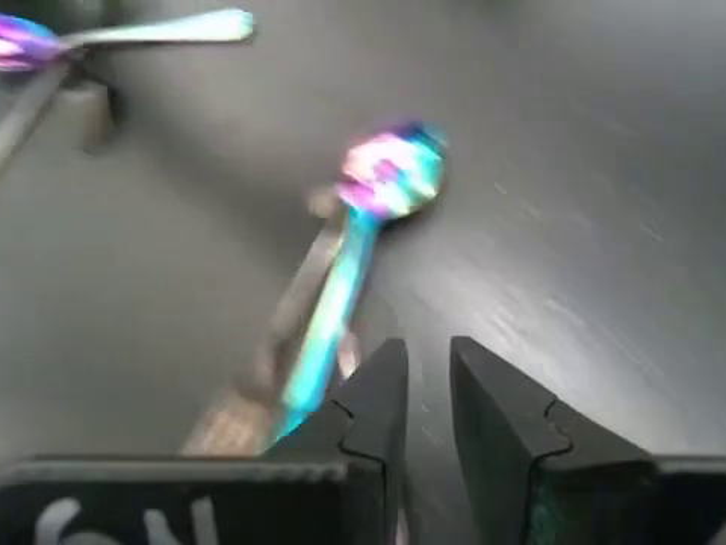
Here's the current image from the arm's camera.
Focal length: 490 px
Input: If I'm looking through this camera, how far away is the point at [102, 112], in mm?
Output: 305
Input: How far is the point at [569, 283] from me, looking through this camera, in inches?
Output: 8.1
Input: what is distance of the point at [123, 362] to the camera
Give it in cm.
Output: 24.0
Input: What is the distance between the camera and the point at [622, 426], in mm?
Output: 181
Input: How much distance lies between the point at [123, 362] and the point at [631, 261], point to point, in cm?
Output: 23.6
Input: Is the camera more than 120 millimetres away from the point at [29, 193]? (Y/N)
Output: Y.
